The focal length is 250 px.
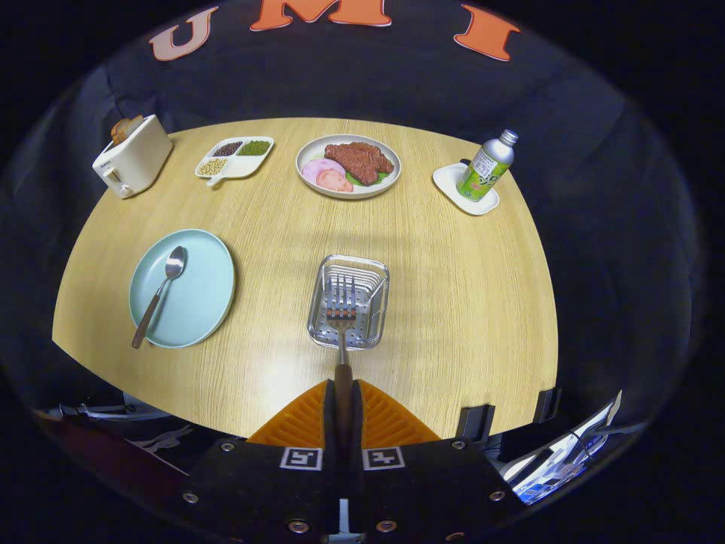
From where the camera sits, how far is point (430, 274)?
377mm

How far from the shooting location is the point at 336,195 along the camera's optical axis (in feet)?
1.308

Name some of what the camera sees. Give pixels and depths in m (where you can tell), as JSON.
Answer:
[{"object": "wire holder", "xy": [349, 302]}, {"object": "wooden table", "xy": [458, 302], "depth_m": 0.365}, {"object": "spoon", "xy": [160, 291], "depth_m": 0.292}, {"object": "plate", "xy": [209, 287], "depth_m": 0.323}]

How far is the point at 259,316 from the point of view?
0.324 metres

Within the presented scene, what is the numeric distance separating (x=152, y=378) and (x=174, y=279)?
19.8 centimetres

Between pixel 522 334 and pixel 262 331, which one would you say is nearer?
pixel 262 331

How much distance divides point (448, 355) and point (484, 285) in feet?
0.478

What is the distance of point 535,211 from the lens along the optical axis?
0.797 metres

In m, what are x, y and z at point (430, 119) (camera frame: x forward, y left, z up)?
(0.583, -0.213, 0.523)

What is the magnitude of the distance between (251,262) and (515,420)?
21.97 inches

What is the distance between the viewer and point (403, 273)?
37.3 cm

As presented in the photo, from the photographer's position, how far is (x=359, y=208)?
41.1cm

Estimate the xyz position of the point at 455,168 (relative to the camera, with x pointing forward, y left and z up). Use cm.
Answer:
(47.4, -20.8, 26.0)

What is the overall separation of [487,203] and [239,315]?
1.664 feet

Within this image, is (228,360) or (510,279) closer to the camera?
(228,360)

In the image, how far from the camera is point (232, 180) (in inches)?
16.38

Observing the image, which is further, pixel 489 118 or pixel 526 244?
pixel 489 118

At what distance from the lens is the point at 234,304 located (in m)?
0.327
